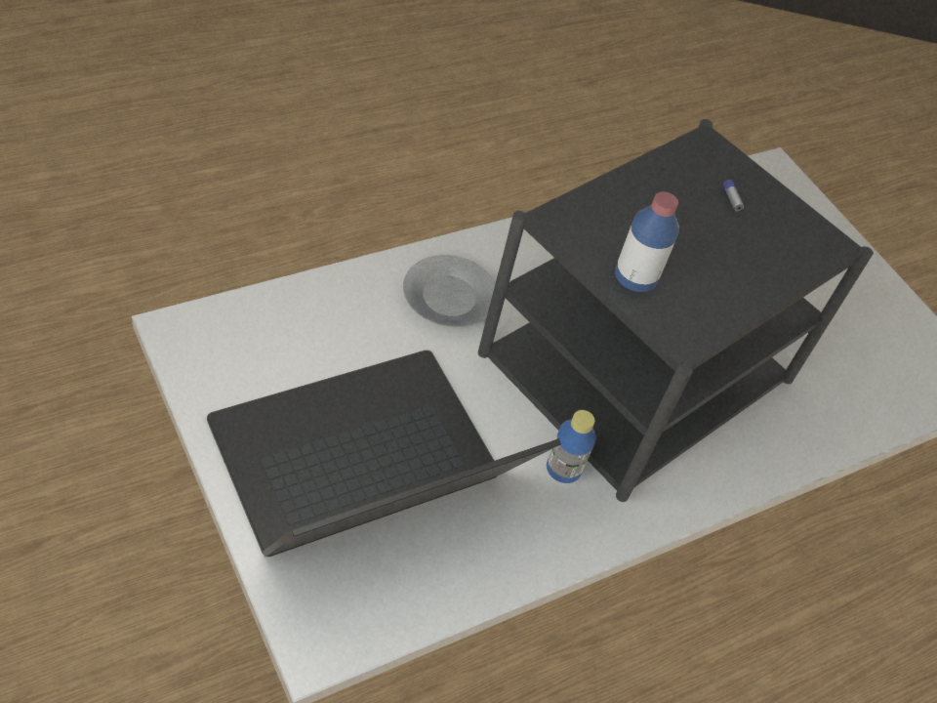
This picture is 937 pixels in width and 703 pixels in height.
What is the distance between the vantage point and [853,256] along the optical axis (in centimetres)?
154.6

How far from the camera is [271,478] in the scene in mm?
1513

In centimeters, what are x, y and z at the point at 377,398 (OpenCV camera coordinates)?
(-13.3, 6.9, 162.4)

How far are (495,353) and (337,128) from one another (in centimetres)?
185.7

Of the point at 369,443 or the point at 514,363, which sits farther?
the point at 514,363

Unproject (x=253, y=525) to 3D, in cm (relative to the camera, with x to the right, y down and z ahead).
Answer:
(-28.4, 23.0, 146.5)

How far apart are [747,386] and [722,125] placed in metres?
2.136

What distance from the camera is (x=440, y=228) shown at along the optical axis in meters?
3.177

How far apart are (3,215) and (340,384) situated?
68.51 inches

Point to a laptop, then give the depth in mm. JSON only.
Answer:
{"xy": [352, 450], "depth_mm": 1560}

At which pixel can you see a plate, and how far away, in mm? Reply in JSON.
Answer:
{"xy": [449, 290], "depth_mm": 1790}

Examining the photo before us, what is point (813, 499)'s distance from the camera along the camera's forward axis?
2783mm

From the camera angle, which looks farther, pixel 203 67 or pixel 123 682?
pixel 203 67

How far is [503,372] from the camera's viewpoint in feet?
5.591

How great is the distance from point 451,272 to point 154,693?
1.097m

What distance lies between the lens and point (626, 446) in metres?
1.635

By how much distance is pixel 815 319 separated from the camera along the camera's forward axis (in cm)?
165.9

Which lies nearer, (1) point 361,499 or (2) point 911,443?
(1) point 361,499

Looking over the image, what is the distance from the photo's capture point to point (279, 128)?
131.40 inches
